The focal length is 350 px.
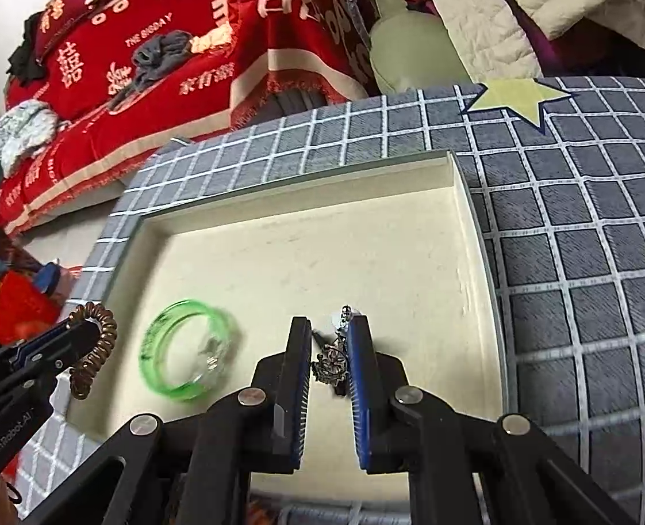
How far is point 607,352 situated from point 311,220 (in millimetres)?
228

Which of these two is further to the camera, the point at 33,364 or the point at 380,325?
the point at 380,325

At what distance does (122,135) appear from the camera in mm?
1057

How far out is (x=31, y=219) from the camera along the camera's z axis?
59.31 inches

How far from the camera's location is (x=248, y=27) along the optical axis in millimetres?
705

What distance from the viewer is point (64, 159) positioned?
3.961 ft

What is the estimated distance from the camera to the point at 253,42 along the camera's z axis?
72.8 centimetres

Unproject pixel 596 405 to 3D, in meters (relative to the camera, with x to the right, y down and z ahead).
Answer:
(0.142, 0.078, 0.133)

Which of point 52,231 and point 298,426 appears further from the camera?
point 52,231

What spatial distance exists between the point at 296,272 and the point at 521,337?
0.15 meters

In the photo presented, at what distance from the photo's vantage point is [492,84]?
0.983 ft

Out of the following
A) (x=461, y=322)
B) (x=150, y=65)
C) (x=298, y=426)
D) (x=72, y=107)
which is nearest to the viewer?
(x=298, y=426)

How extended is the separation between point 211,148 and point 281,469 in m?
0.41

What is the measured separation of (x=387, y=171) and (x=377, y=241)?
0.05m

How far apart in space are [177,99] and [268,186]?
898 mm

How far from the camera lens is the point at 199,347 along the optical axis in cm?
23.9

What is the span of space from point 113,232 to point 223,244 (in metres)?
0.19

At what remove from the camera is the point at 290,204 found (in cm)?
28.0

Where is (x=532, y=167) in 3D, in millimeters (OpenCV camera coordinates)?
(163, -71, 233)

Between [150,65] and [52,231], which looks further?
[52,231]

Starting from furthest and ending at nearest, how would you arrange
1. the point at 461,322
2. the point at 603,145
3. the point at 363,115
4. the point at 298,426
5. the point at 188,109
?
the point at 188,109 → the point at 363,115 → the point at 603,145 → the point at 461,322 → the point at 298,426

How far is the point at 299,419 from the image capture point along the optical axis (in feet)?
0.25

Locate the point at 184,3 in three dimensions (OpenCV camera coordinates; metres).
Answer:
(-0.599, -1.096, 1.130)
